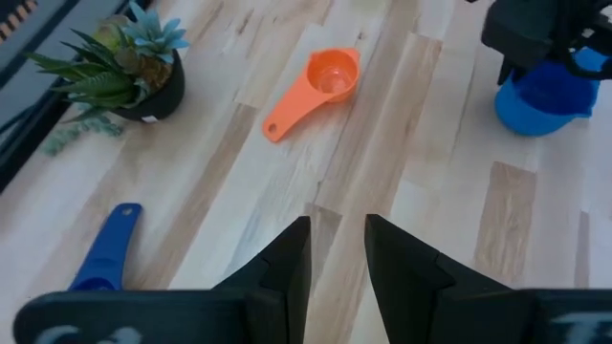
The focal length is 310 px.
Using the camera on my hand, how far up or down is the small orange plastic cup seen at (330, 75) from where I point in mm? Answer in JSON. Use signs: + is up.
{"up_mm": 42}

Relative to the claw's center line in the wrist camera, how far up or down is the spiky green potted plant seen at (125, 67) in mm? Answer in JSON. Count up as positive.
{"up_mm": 53}

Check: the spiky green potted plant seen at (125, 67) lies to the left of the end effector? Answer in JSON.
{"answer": true}

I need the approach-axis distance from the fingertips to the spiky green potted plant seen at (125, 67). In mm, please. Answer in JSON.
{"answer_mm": 193}

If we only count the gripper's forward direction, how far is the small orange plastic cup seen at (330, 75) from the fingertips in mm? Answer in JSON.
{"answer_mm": 293}

